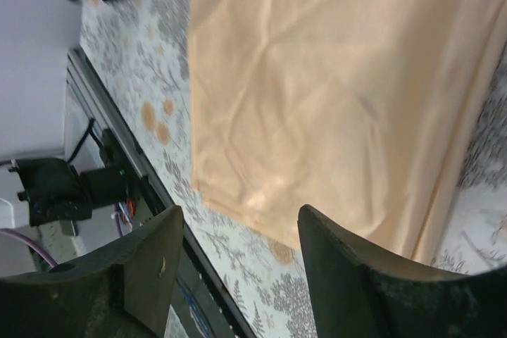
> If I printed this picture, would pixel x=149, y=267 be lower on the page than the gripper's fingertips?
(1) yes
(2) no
(1)
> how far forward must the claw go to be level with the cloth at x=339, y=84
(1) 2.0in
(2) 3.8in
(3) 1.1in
(2)
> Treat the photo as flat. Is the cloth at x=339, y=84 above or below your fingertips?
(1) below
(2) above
(2)
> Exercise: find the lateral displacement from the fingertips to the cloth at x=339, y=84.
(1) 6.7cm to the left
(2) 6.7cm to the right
(2)
